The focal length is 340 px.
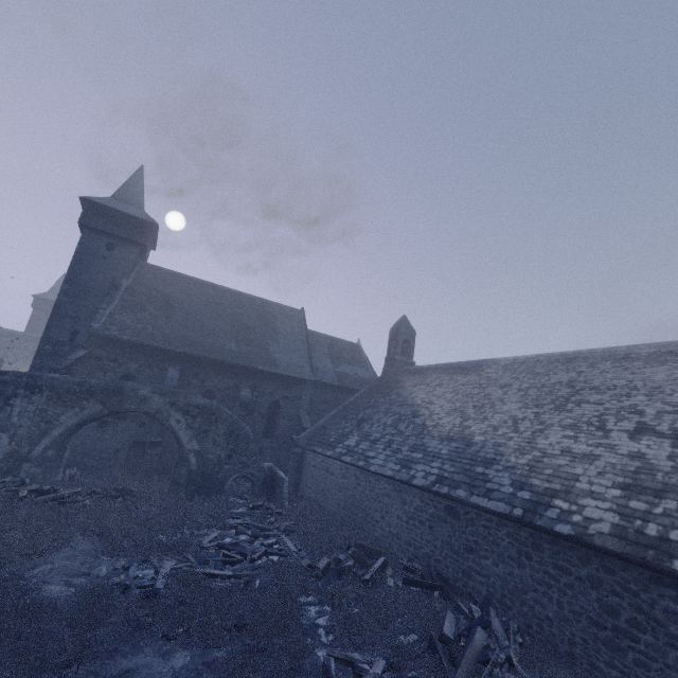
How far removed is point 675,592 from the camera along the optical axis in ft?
20.2

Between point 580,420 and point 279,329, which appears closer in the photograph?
point 580,420

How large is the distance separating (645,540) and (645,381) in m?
6.38

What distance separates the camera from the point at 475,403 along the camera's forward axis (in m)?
14.9

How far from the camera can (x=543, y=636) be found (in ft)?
25.3

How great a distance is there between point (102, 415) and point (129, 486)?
11.1ft

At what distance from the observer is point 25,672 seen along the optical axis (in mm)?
5062

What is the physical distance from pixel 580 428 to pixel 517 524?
3826mm

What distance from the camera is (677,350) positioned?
11711 millimetres

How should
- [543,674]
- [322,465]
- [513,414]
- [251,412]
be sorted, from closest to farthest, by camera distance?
[543,674], [513,414], [322,465], [251,412]

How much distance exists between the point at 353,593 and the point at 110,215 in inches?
962

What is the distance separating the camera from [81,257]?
2064 centimetres

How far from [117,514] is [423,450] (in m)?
11.5

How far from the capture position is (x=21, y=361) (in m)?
35.9

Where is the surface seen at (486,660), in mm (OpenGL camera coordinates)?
(2924, -6361, -6707)

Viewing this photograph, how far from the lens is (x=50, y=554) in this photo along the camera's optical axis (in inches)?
340

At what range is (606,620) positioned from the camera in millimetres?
6855

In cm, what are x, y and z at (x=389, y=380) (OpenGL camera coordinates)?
(347, -289, -2339)

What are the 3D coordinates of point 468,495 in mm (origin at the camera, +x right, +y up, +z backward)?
(3903, -4699, -10195)

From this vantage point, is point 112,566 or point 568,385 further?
point 568,385

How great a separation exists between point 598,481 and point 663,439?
2.11m

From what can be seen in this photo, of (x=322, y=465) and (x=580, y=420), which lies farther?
(x=322, y=465)

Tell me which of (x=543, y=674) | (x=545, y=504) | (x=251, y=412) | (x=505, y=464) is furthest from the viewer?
(x=251, y=412)
